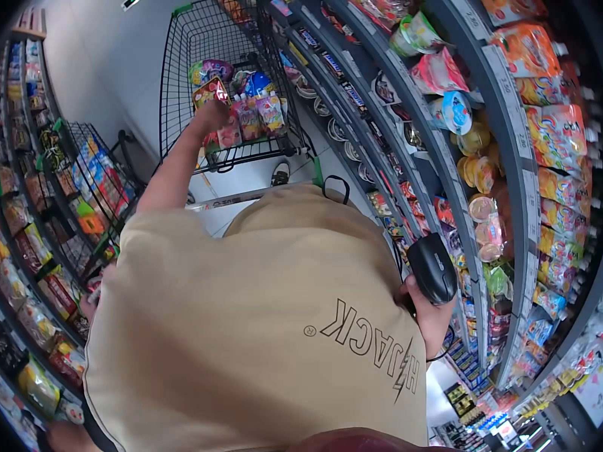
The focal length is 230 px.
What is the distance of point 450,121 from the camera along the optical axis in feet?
1.32

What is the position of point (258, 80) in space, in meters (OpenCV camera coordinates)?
(-0.159, -0.529, 0.716)

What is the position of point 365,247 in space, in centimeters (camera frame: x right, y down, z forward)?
(9.8, 3.4, 34.5)

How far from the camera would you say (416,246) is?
0.959 feet

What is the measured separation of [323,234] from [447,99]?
0.42 meters

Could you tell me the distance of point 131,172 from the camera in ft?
3.45

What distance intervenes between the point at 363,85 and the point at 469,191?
464mm

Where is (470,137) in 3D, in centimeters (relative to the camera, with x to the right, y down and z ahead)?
(41.2, -22.0, 42.6)

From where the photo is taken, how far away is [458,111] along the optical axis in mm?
398

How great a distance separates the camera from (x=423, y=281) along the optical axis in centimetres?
28.4

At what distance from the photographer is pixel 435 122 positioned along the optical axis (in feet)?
1.51

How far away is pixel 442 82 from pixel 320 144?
1183 millimetres

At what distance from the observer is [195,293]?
20.8cm

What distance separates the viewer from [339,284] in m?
0.26

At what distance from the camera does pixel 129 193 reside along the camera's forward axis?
3.011 ft

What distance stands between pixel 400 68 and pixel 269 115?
47.1cm

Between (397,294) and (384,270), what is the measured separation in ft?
0.16

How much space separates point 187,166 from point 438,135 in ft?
1.95
